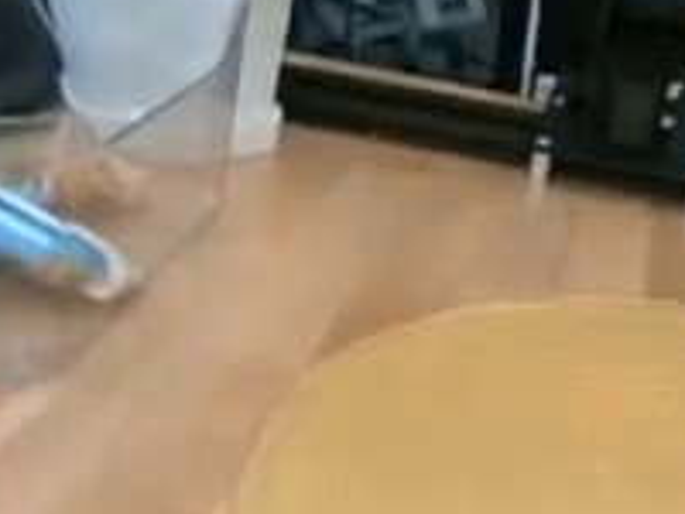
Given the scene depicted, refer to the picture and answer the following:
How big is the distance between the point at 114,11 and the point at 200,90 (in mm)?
143

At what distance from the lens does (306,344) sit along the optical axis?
1.673ft

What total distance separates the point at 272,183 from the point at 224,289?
15.9 cm

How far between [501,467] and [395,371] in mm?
83

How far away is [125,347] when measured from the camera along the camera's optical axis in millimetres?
494

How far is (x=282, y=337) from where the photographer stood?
51.2cm

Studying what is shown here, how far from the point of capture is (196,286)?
555mm

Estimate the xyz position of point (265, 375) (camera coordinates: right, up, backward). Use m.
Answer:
(-0.031, -0.050, -0.480)

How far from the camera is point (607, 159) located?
74.9cm

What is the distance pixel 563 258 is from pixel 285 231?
155 millimetres

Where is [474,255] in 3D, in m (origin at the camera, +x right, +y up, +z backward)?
(0.074, 0.001, -0.623)

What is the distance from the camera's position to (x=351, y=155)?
2.518 ft

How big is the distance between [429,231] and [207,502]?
29.5cm

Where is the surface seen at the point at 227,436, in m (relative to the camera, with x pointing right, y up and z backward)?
(-0.042, -0.068, -0.431)

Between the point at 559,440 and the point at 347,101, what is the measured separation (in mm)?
429

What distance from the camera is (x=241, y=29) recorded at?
25.44 inches

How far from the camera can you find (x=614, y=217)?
704 millimetres

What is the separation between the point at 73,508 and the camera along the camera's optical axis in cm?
38.3

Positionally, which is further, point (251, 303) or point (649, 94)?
point (649, 94)
